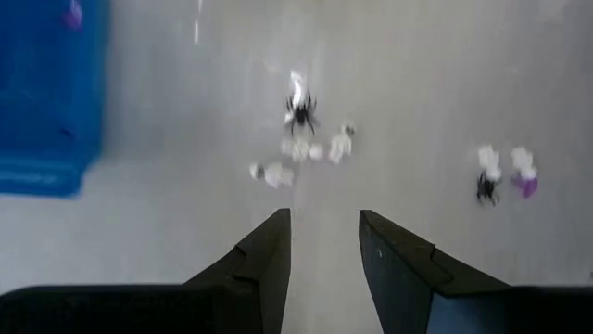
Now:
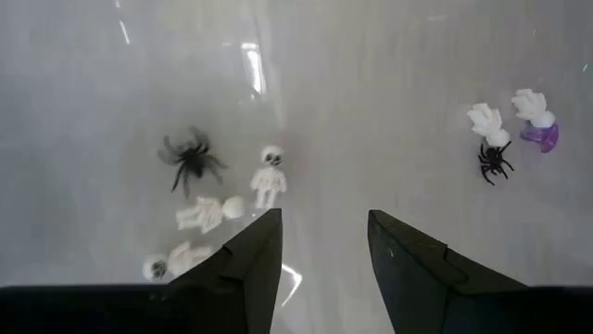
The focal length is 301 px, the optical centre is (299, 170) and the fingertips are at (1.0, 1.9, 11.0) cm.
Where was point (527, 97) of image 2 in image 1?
[521, 153]
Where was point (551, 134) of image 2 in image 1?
[532, 185]
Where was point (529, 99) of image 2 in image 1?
[522, 154]
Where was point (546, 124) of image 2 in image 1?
[530, 177]
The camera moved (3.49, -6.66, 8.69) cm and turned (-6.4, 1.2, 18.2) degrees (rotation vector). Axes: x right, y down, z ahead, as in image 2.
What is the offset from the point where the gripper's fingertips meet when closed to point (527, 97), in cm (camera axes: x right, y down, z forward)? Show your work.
Same point in image 1: (521, 153)
Lens distortion: small
With the camera's turn undone = (521, 153) rotated by (6.4, -1.2, -18.2) degrees = (495, 51)
Parallax in y = 51 - 97 = -46 px
Pixels from centre = 51 - 170 = -119 px
Depth = (focal length * move down - pixels from centre * move ahead) / parallax = (301 * (-6.66) - (-119) * 8.69) / (-46) = (-2004.66 - (-1034.11)) / (-46) = -970.55 / (-46) = 21.1 cm
Right of the camera: about 16.2 cm
Down from the camera: about -5.1 cm
Offset = (right, down, depth) - fingertips = (16.2, -5.1, 21.1) - (1.0, 1.9, 11.0) = (15.2, -7.0, 10.1) cm
Would closing now pinch that exact spot? no
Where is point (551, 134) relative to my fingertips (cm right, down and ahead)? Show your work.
Same point in image 1: (532, 185)
Lens distortion: small
With the camera's turn undone = (532, 185) rotated by (6.4, -1.2, -18.2) degrees = (513, 79)
Parallax in y = 79 - 134 = -55 px
Pixels from centre = 79 - 170 = -91 px
Depth = (focal length * move down - pixels from centre * move ahead) / parallax = (301 * (-6.66) - (-91) * 8.69) / (-55) = (-2004.66 - (-790.79)) / (-55) = -1213.87 / (-55) = 22.1 cm
Right of the camera: about 18.8 cm
Down from the camera: about -2.6 cm
Offset = (right, down, depth) - fingertips = (18.8, -2.6, 22.1) - (1.0, 1.9, 11.0) = (17.8, -4.5, 11.1) cm
Would closing now pinch that exact spot? no
